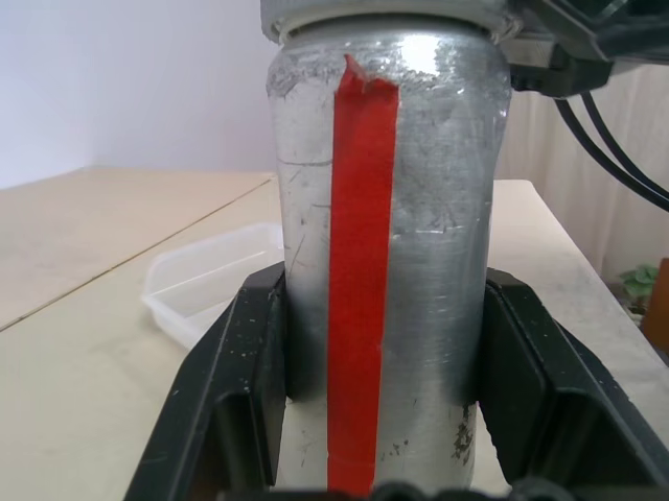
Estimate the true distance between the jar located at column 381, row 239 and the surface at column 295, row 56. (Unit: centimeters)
It comes to 3.2 centimeters.

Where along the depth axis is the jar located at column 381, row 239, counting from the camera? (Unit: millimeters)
Somewhere near 64 millimeters.

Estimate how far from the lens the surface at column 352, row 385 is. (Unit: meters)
The depth is 0.072 meters.

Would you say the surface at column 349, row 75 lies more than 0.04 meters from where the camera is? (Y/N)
Y

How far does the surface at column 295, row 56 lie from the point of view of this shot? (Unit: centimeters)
The camera is 6.5 centimeters from the surface at column 295, row 56.

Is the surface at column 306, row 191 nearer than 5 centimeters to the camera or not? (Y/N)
N

